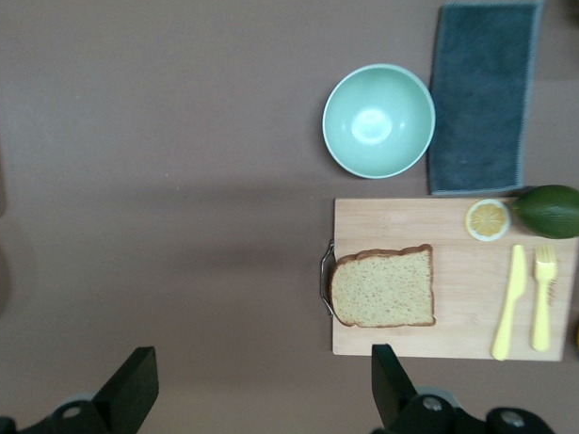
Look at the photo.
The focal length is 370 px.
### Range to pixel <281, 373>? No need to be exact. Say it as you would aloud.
Fifty-seven centimetres.

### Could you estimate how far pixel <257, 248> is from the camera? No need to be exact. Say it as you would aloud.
Fifty-three centimetres.

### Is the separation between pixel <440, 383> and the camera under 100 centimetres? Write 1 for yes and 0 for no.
1

